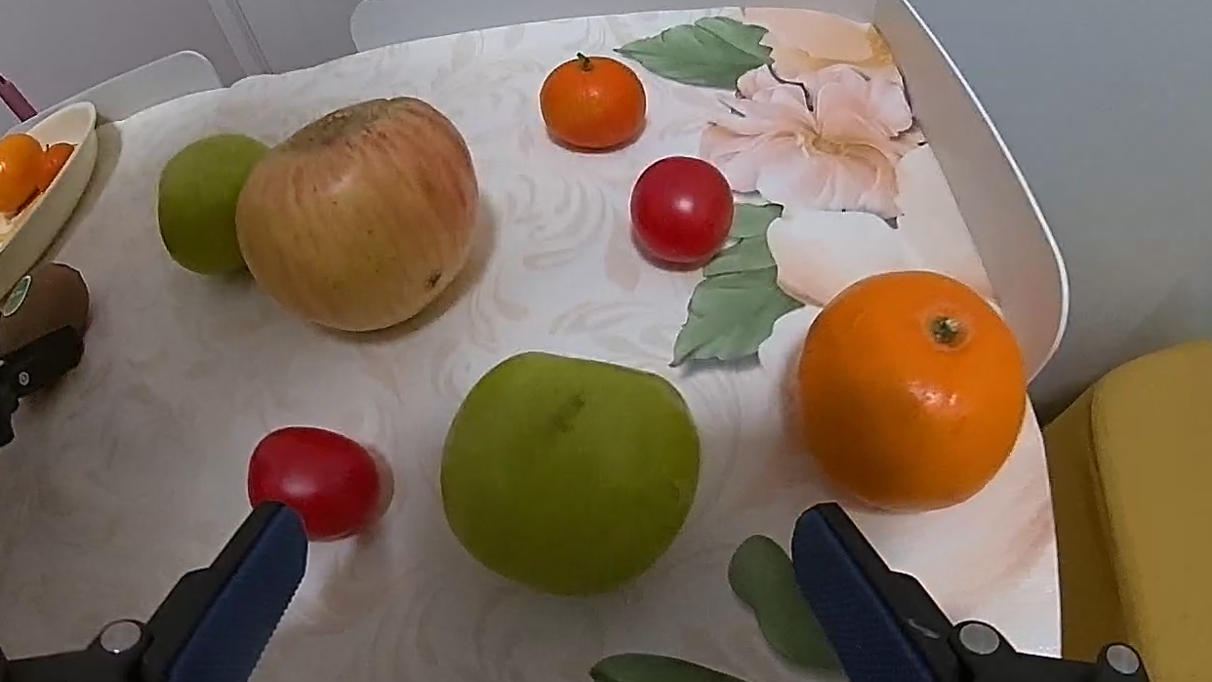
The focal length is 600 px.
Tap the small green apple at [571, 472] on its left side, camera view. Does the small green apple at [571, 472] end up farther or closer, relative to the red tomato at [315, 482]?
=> farther
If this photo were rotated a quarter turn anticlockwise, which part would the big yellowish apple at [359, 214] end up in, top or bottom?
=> bottom
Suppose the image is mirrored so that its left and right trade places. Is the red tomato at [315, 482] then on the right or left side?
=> right
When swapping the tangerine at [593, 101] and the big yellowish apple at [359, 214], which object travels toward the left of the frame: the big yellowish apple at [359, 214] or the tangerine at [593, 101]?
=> the tangerine
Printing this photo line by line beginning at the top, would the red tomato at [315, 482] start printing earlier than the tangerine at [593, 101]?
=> no
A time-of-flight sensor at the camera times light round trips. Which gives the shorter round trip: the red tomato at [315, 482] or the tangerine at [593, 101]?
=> the red tomato
